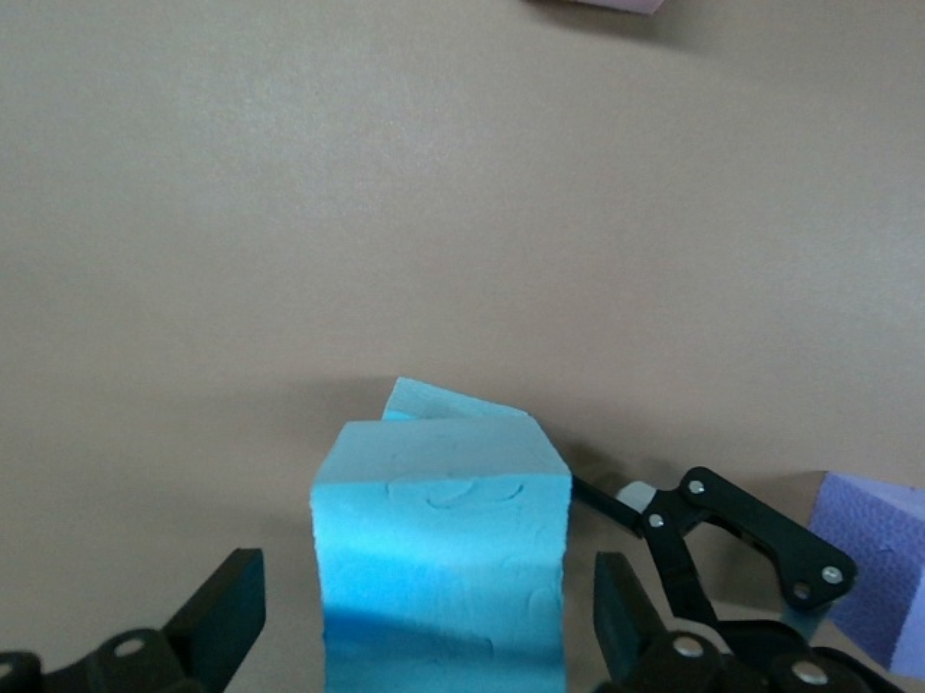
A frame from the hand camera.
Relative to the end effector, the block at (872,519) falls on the right.
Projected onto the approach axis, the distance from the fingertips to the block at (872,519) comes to 64 millimeters.
